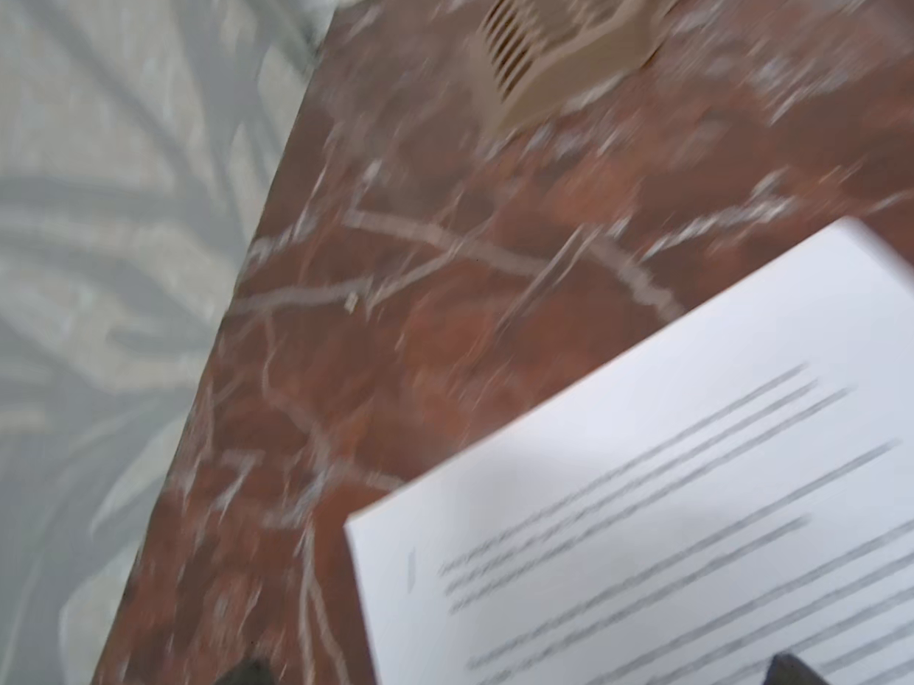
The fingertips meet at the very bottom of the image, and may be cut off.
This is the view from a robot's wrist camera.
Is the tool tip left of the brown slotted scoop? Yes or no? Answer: yes
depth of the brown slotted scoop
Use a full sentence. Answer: The estimated depth of the brown slotted scoop from the camera is 0.240 meters.
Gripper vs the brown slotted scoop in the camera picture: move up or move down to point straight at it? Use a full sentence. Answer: For pointing at the brown slotted scoop, the required shift in the wrist image is up.
